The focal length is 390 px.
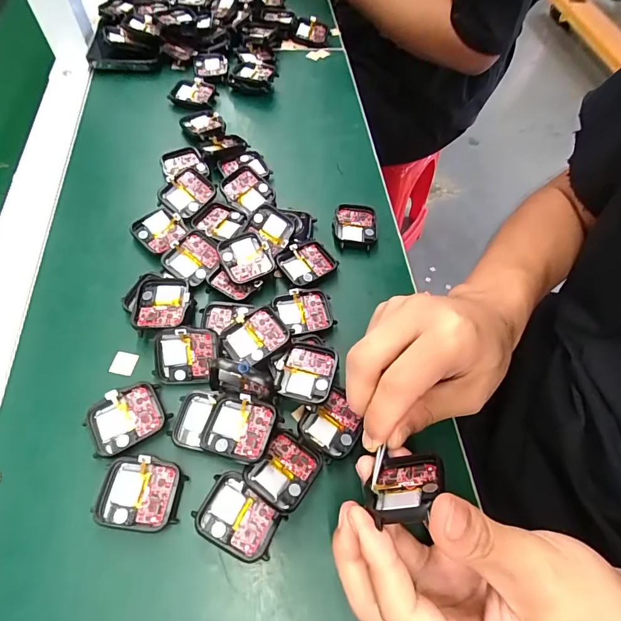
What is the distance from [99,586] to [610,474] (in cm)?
38.1

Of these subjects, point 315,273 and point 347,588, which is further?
point 315,273

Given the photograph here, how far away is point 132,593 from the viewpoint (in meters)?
0.21

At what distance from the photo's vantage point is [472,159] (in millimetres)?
1521

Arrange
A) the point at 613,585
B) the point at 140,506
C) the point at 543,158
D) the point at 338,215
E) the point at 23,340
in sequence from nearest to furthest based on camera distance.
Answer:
the point at 613,585 → the point at 140,506 → the point at 23,340 → the point at 338,215 → the point at 543,158

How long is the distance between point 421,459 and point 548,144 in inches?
70.62

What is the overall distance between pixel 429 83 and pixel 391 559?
0.69 metres

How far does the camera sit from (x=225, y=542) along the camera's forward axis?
0.21 metres

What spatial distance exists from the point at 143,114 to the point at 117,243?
6.99 inches

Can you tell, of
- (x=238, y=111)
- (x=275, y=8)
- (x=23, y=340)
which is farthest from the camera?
(x=275, y=8)

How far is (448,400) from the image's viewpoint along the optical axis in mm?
223

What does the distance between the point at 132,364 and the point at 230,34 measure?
0.41 m

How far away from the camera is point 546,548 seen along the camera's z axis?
16.8 centimetres

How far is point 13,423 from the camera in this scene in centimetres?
24.9

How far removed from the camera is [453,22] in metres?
0.51

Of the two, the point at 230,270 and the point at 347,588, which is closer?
the point at 347,588

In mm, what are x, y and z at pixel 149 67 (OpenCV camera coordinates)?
(-181, -274, 438)

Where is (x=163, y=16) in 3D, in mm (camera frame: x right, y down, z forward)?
(-166, -331, 437)

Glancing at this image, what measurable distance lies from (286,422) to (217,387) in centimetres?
5.2

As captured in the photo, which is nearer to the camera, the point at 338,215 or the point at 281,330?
the point at 281,330

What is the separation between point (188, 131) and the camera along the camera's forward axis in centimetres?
38.3

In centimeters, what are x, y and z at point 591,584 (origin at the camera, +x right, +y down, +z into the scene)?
(11.9, 11.6, 16.4)

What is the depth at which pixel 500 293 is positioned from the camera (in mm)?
284
